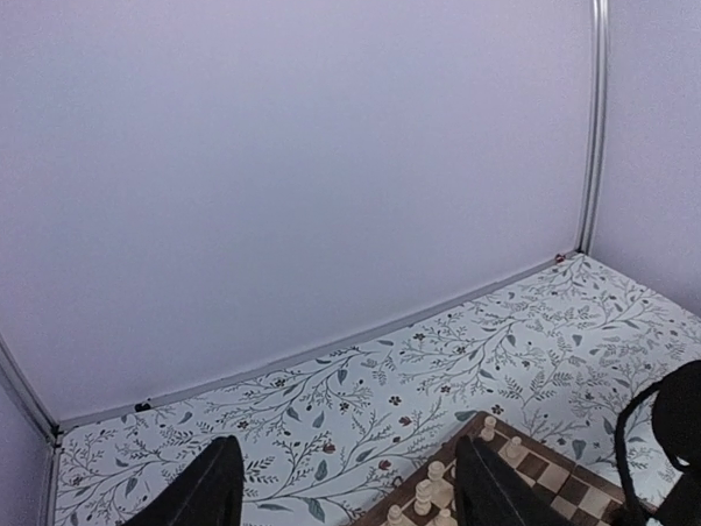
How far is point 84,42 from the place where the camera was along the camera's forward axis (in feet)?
1.130

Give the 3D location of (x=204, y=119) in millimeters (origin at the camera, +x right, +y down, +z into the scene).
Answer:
(-181, -178, 448)

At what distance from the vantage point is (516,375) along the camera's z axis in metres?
0.539

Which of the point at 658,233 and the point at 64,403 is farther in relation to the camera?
the point at 658,233

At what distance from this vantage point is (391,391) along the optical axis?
544mm

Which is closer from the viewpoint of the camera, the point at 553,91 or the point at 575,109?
the point at 553,91

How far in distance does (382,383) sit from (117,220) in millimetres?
430

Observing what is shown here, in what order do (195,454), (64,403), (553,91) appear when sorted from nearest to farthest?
(195,454), (64,403), (553,91)

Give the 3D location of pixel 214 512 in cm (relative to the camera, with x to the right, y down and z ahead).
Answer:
(-3.2, 5.9, 7.7)

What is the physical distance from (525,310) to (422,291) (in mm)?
197

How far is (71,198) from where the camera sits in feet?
1.347

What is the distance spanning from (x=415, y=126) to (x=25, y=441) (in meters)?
0.780

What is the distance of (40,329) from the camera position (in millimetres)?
446

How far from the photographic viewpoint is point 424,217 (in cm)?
64.9

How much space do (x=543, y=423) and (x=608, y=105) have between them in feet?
2.268

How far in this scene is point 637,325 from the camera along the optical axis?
587mm

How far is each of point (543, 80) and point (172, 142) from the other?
652mm

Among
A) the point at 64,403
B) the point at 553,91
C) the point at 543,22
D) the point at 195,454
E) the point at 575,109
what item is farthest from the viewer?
the point at 575,109

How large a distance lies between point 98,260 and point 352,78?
42.3 centimetres

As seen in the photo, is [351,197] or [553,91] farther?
[553,91]

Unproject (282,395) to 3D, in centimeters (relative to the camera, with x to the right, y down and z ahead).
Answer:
(-9.9, 19.3, 55.3)

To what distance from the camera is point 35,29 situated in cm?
30.8

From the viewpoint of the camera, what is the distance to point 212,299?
0.548 m
